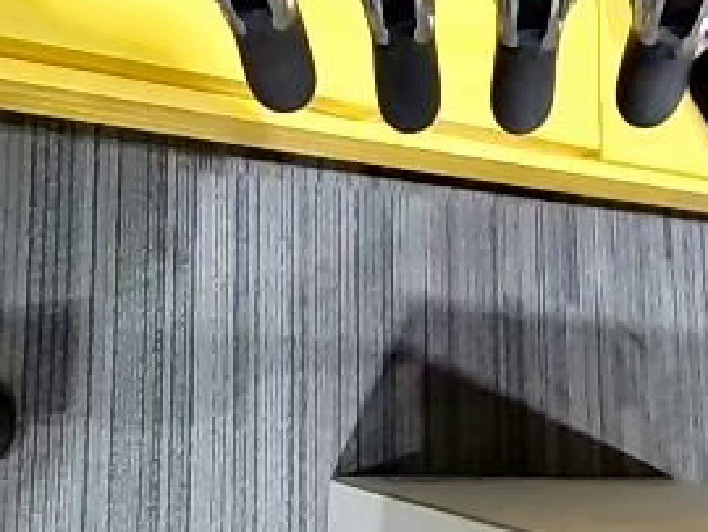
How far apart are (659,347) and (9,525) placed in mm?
461

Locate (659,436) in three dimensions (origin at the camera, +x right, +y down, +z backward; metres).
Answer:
(0.242, 0.135, -0.588)

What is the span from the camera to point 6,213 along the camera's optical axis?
527 millimetres

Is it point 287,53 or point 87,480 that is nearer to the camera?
point 287,53

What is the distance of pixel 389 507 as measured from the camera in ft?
1.439

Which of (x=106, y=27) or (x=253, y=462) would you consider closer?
(x=106, y=27)

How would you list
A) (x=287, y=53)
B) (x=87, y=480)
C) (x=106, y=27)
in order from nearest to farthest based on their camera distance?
1. (x=287, y=53)
2. (x=106, y=27)
3. (x=87, y=480)

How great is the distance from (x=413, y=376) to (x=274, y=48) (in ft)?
1.379

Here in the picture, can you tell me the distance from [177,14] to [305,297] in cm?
22.9

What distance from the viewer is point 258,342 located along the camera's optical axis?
544mm

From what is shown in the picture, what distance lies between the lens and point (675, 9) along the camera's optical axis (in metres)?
0.120

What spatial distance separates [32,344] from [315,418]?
17.4 centimetres

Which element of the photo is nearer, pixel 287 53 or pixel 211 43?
pixel 287 53

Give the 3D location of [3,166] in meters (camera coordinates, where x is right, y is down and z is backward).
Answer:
(-0.204, -0.058, -0.531)

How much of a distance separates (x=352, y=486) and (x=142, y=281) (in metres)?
0.186

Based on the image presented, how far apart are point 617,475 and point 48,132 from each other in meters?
0.456

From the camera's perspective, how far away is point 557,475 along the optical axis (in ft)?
1.855

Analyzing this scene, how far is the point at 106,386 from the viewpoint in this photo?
52.5 cm

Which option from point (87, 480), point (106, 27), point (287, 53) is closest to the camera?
point (287, 53)

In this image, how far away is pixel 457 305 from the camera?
1.870 ft

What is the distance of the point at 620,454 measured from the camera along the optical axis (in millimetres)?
579

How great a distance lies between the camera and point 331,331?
1.814 feet

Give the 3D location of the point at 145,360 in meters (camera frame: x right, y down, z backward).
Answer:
(-0.127, 0.060, -0.531)
